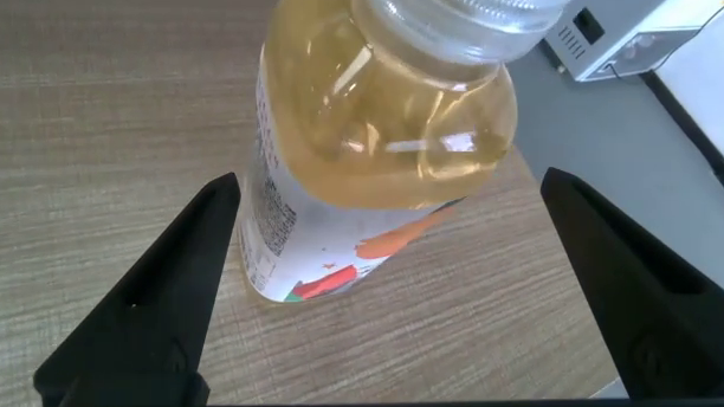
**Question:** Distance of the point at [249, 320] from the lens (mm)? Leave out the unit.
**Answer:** 184

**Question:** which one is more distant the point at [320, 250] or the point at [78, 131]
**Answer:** point at [78, 131]

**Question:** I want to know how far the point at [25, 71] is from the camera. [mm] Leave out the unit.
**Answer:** 194

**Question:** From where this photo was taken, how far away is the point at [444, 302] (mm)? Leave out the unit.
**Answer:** 225

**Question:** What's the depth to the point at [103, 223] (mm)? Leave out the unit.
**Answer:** 179

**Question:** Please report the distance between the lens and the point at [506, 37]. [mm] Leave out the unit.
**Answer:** 64

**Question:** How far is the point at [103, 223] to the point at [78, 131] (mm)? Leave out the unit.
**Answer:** 51

